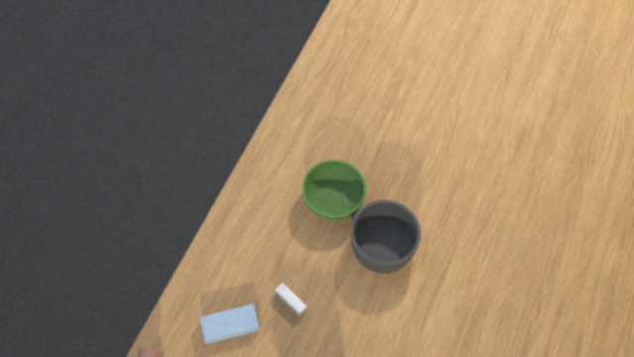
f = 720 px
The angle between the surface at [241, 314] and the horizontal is 0 deg.
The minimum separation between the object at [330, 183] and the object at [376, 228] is 0.7 centimetres.
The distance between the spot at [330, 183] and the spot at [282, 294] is 20.3 centimetres.
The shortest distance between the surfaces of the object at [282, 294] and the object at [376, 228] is 10.7 centimetres.
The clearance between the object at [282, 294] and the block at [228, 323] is 3.8 centimetres.
